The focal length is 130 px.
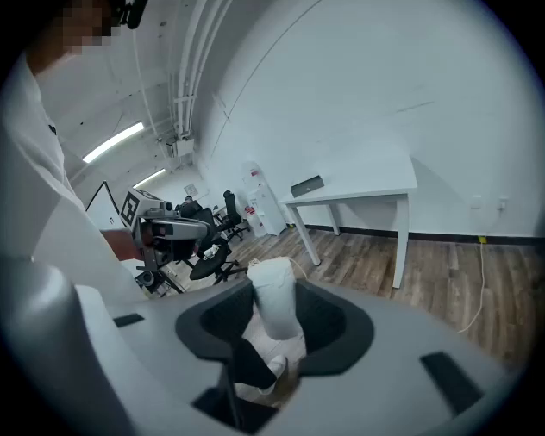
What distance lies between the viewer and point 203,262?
55.79 inches

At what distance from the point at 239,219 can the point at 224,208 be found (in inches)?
22.31

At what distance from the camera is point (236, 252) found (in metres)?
2.264

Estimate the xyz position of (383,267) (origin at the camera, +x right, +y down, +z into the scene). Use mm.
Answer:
(880, 394, 805)

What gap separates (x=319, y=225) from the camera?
1627mm

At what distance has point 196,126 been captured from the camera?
2.548 meters

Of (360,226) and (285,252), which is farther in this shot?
(285,252)

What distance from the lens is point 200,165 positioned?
3.846 m

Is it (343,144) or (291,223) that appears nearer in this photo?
(343,144)

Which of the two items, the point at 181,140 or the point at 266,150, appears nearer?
the point at 266,150

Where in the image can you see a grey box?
[307, 186]

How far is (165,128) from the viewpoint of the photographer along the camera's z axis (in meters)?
2.027

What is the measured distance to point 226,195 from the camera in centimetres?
283.2

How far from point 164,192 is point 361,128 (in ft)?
18.321

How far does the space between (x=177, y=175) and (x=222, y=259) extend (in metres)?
4.657

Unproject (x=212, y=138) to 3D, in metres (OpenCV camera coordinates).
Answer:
(-1.265, -1.685, 2.347)

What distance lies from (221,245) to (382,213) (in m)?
1.672

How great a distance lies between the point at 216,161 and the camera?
110.92 inches
